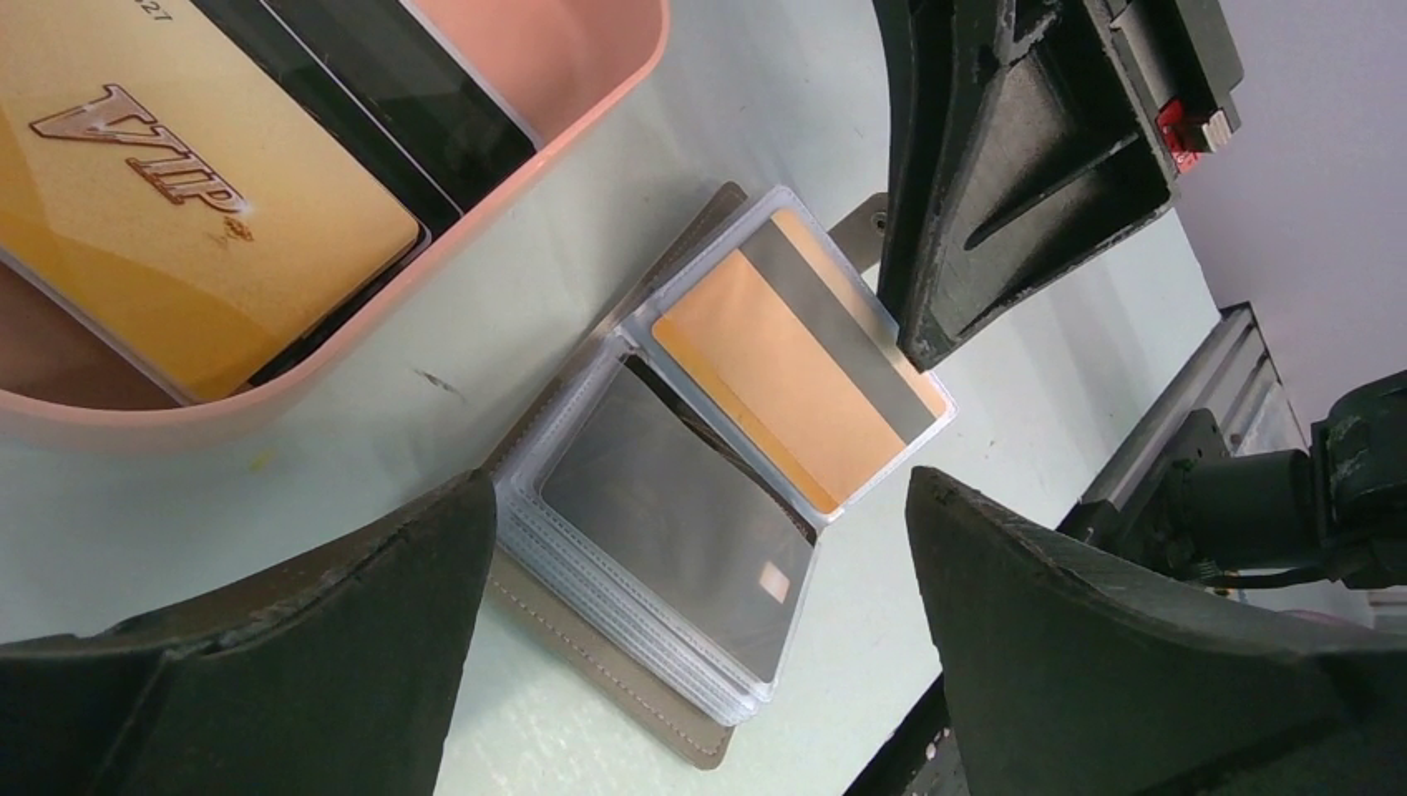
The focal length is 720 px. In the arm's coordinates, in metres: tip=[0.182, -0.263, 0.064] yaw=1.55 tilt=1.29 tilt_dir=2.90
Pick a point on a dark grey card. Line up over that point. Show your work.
Dark grey card: pixel (661, 501)
Spot straight below the gripper: (609, 511)
Gap right in the picture ~ 0.015 m
Gap up in the picture ~ 0.004 m
Picture right, in the arm's axes = (cos(yaw), sin(yaw)) = (cos(1.55), sin(1.55)) = (0.021, 1.000)
Picture up, in the arm's axes = (-sin(yaw), cos(yaw)) = (-1.000, 0.021)
Move = gap right * picture right + gap up * picture up = 0.015 * (0.021, 1.000) + 0.004 * (-1.000, 0.021) = (-0.004, 0.015) m
New position = tip + move = (0.182, -0.263) + (-0.004, 0.015) = (0.178, -0.248) m
Distance to move = sqrt((-0.004)**2 + 0.015**2) = 0.016 m
Already lined up (within 0.02 m)? 0.016 < 0.02, so yes
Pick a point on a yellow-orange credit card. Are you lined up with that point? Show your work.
Yellow-orange credit card: pixel (203, 224)
Spot straight below the gripper: (609, 511)
Gap right in the picture ~ -0.094 m
Gap up in the picture ~ 0.040 m
Picture right, in the arm's axes = (cos(yaw), sin(yaw)) = (cos(1.55), sin(1.55)) = (0.021, 1.000)
Picture up, in the arm's axes = (-sin(yaw), cos(yaw)) = (-1.000, 0.021)
Move = gap right * picture right + gap up * picture up = -0.094 * (0.021, 1.000) + 0.040 * (-1.000, 0.021) = (-0.042, -0.093) m
New position = tip + move = (0.182, -0.263) + (-0.042, -0.093) = (0.140, -0.356) m
Distance to move = sqrt((-0.042)**2 + (-0.093)**2) = 0.102 m
Lined up (within 0.02 m)? 0.102 >= 0.02, so no
